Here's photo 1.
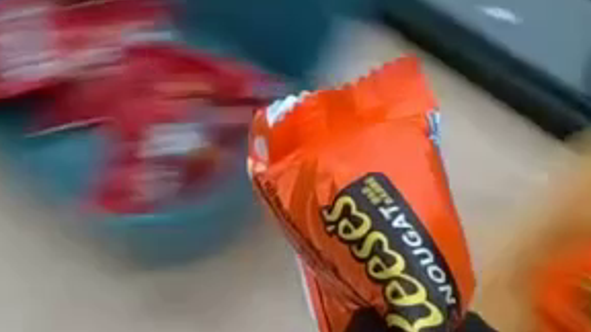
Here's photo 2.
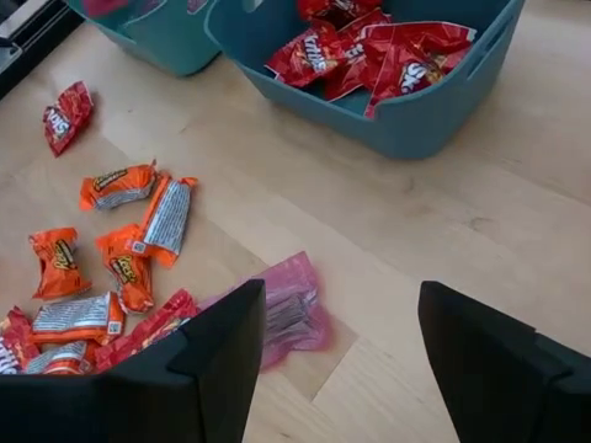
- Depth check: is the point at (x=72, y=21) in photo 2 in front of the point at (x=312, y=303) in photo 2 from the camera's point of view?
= no
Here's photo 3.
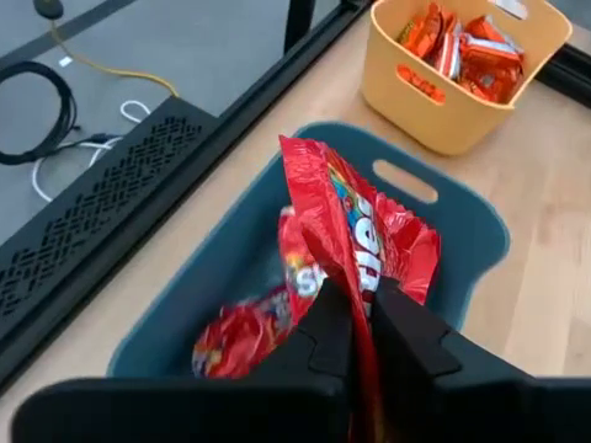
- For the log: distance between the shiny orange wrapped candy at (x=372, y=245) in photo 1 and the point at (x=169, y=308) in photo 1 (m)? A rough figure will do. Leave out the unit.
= 0.21
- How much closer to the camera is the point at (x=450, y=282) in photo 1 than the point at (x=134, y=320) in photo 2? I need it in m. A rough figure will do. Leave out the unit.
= 0.20
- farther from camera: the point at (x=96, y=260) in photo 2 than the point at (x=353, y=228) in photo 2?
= yes
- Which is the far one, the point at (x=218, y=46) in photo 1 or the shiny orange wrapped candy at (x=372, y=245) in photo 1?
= point at (x=218, y=46) in photo 1
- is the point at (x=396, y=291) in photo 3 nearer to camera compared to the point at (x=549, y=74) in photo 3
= yes
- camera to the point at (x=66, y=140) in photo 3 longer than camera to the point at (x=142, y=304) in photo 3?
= yes
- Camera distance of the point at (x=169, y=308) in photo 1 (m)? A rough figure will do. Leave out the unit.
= 0.29
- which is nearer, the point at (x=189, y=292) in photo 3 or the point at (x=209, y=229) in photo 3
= point at (x=189, y=292) in photo 3
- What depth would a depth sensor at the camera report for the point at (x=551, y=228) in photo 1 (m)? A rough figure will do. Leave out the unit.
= 0.27
